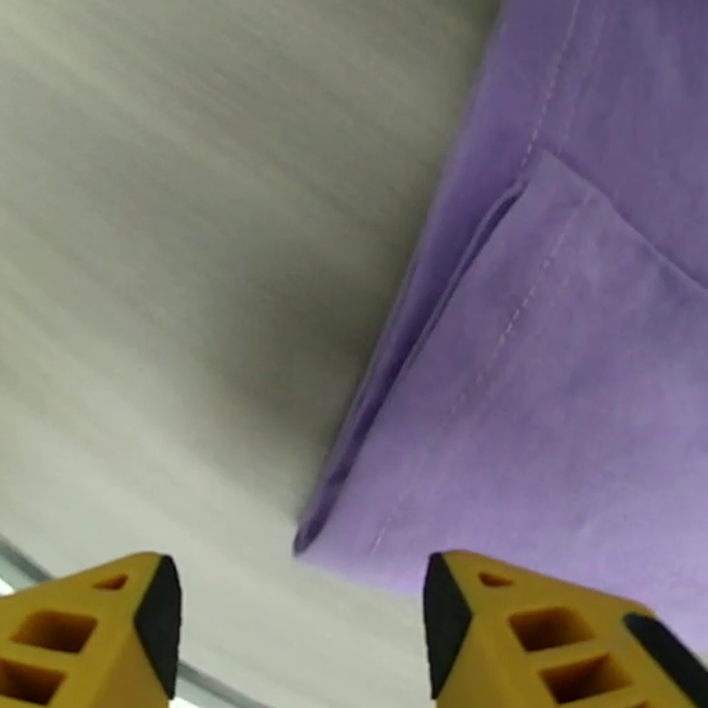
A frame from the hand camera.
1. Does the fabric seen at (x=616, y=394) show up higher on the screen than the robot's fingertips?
Yes
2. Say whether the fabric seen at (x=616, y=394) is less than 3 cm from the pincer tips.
No
